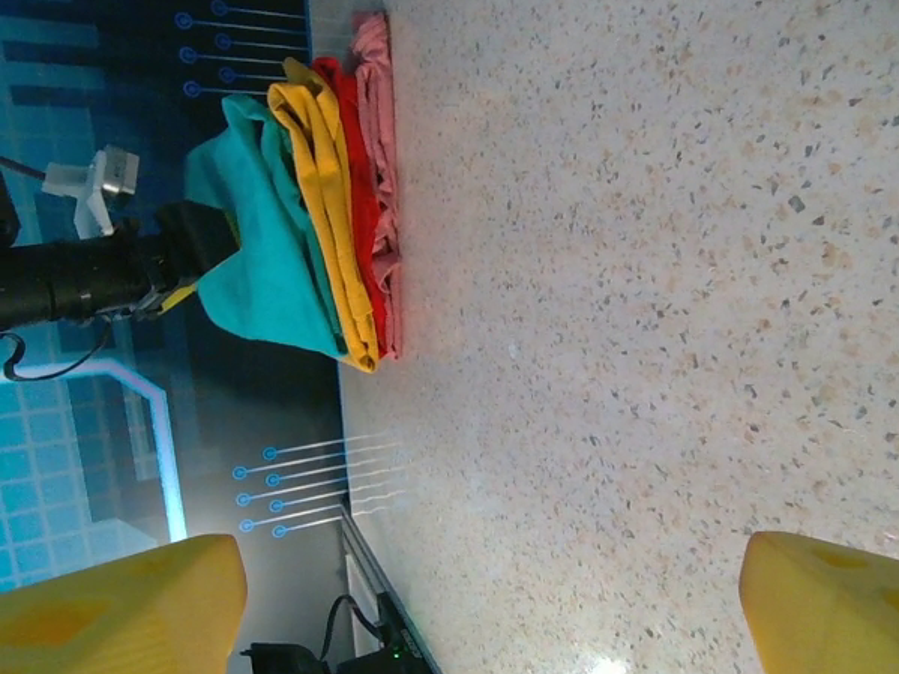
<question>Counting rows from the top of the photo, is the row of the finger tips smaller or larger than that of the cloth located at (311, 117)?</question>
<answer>The row number is larger for the finger tips.</answer>
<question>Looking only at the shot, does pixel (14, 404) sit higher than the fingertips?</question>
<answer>Yes.</answer>
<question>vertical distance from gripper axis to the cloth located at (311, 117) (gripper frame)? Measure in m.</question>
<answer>Should be 0.036 m up.</answer>
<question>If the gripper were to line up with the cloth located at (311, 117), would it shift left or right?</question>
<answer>Going by the photo, left.</answer>
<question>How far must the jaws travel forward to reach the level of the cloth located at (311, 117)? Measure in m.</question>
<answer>Roughly 0.348 m.</answer>
